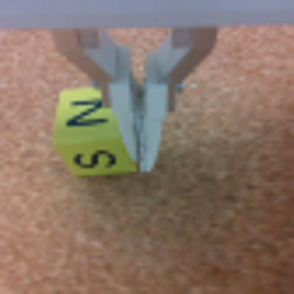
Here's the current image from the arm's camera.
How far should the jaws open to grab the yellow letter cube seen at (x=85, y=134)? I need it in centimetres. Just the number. 3.9
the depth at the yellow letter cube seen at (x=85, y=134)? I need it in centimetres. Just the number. 21.8
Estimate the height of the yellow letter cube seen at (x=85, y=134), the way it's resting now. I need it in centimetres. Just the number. 3.7
